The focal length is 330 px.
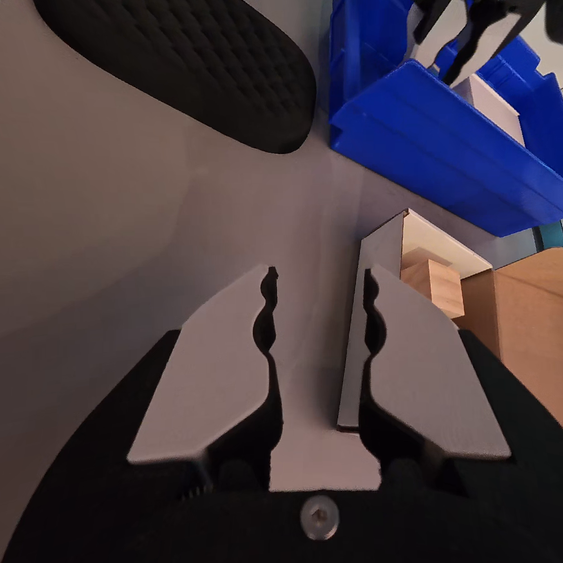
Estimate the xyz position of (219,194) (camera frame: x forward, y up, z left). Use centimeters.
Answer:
(22.9, 5.8, 3.8)

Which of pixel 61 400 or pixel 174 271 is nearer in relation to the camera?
pixel 61 400

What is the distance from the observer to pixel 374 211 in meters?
0.295

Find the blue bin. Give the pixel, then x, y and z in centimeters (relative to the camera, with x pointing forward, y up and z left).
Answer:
(441,159), at (27.7, 10.8, -14.4)

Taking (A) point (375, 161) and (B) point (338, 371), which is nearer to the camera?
(B) point (338, 371)

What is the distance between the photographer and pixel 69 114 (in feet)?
0.668

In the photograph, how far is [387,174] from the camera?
31.1cm

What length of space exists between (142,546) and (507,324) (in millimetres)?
276

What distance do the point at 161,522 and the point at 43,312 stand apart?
14.6cm

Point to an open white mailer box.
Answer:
(355, 358)

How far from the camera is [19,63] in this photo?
0.659 ft

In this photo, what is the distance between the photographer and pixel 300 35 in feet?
1.079

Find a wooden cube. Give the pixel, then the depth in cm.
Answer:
[437, 287], 23.8 cm

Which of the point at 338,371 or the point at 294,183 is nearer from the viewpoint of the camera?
the point at 338,371

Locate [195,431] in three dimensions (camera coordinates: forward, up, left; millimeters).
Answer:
(69, -31, 17)

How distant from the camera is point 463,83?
368 millimetres

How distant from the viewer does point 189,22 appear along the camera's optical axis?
24.2cm

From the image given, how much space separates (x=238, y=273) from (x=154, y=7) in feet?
0.597

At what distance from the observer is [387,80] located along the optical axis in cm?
21.8

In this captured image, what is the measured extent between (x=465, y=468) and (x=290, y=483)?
155 millimetres
